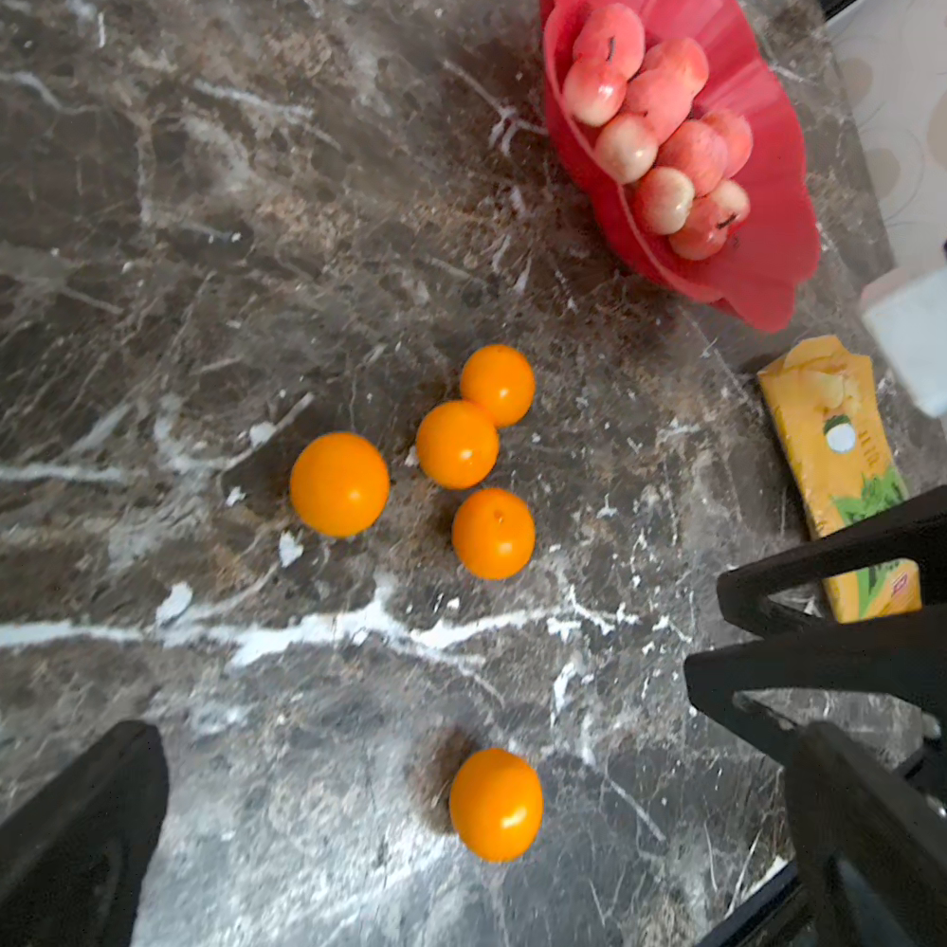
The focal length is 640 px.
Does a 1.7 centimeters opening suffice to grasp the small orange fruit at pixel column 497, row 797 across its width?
no
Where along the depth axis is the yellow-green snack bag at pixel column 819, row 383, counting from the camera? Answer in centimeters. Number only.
44.7
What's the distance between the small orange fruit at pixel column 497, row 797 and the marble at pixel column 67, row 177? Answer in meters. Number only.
0.242
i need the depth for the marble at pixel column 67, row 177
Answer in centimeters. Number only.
20.9
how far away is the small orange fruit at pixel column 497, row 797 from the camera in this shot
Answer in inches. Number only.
8.6
